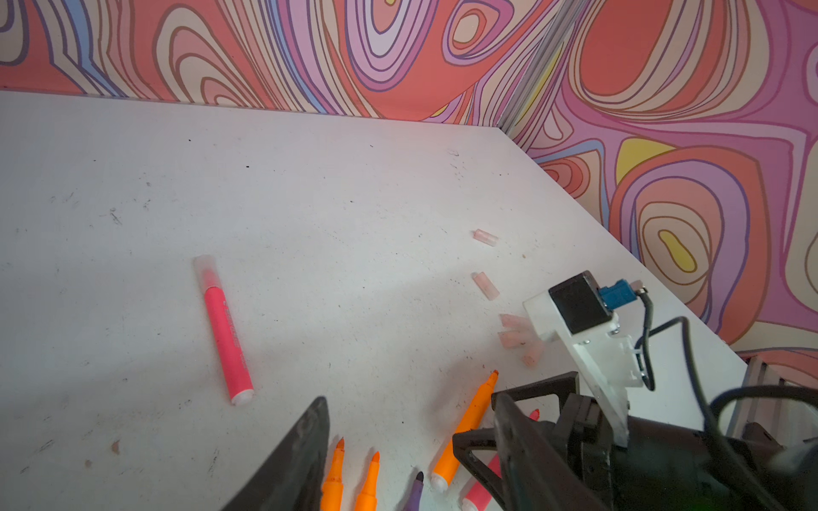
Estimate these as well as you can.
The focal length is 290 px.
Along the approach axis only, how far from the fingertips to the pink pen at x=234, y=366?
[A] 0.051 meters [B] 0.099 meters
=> [B] 0.099 meters
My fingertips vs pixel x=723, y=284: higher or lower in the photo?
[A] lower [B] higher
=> [A] lower
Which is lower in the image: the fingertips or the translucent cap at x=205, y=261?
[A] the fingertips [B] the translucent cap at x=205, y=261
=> [A] the fingertips
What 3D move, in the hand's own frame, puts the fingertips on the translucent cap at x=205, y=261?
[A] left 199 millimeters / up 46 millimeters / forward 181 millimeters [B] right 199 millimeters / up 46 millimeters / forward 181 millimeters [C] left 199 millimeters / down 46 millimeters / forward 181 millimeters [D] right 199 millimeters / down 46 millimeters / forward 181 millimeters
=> [C] left 199 millimeters / down 46 millimeters / forward 181 millimeters
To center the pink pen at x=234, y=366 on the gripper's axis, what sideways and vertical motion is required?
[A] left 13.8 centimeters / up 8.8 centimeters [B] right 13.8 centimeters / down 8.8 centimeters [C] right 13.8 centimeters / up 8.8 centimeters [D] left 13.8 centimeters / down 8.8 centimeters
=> [D] left 13.8 centimeters / down 8.8 centimeters
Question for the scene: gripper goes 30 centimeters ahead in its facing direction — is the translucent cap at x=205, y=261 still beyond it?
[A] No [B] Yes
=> [A] No
